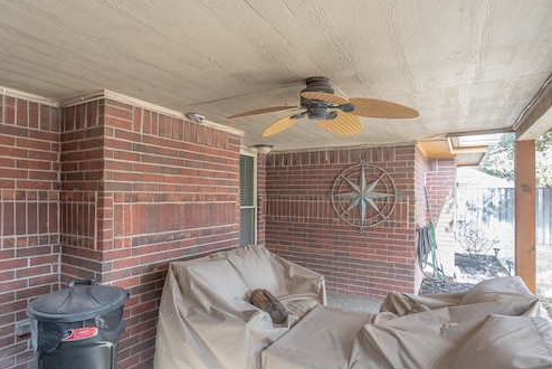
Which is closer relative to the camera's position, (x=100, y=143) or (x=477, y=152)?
(x=100, y=143)

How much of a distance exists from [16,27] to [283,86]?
1480 millimetres

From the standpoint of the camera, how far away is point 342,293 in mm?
4999

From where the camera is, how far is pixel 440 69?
6.90 feet

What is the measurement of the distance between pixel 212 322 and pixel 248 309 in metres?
0.28

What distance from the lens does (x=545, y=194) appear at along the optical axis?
699 centimetres

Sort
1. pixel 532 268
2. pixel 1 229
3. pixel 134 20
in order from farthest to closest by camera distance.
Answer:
pixel 532 268
pixel 1 229
pixel 134 20

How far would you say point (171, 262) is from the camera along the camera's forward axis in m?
2.84

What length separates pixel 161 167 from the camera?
9.39 ft

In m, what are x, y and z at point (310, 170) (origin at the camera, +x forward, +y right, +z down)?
(5.34, 0.52, -0.21)

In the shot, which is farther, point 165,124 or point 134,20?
point 165,124

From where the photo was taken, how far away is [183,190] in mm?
3081

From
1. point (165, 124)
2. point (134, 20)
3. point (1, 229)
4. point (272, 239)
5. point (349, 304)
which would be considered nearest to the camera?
point (134, 20)

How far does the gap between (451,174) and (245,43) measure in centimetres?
601

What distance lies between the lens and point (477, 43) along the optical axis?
174 cm

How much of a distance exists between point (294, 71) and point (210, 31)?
63cm

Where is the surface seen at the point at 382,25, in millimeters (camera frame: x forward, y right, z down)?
(1549, 465, -701)

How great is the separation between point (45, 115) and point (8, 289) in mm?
1326

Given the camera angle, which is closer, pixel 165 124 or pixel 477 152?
pixel 165 124

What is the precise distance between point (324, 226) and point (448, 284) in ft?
7.60

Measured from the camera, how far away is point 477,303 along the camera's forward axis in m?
2.02

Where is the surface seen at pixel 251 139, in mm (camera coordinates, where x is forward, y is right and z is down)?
(4485, -329, -595)

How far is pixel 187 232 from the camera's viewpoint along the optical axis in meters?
3.09
